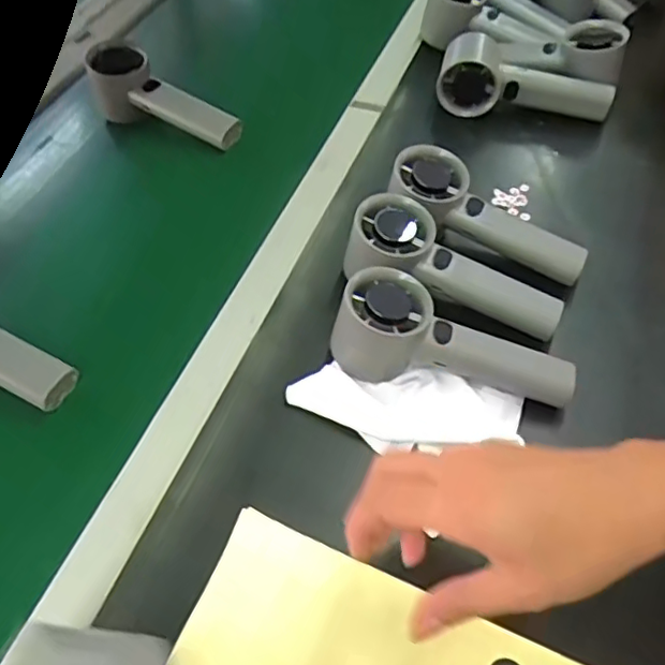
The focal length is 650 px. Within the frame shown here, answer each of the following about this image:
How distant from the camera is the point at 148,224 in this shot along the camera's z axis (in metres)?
0.719

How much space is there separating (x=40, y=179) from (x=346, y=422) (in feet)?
1.356

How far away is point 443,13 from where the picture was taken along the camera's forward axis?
648 mm

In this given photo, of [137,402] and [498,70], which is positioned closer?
[498,70]

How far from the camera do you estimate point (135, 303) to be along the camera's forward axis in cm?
76.2

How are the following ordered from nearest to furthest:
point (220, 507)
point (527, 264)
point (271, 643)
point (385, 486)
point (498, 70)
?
point (385, 486), point (271, 643), point (220, 507), point (527, 264), point (498, 70)

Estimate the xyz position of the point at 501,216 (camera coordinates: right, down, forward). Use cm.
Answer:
(13.2, -9.1, 50.8)

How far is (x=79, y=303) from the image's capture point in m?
0.735

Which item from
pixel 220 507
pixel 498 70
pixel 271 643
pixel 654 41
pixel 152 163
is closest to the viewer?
pixel 271 643

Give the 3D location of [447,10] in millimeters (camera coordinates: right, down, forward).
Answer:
(115, -321, 646)

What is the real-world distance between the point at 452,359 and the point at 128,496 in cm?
21.7

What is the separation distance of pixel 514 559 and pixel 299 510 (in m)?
0.153

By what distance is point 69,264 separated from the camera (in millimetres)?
707

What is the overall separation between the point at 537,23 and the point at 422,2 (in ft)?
0.394

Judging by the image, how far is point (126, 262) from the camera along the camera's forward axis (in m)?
0.734

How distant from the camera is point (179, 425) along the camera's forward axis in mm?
420

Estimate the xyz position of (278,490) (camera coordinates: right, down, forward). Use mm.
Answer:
(-33, 97, 397)

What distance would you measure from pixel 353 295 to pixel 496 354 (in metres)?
0.101

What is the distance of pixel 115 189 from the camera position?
0.679m

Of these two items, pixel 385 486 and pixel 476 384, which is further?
pixel 476 384

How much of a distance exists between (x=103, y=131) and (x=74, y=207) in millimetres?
90

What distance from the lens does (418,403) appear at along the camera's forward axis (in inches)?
16.58

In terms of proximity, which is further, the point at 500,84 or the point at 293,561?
the point at 500,84
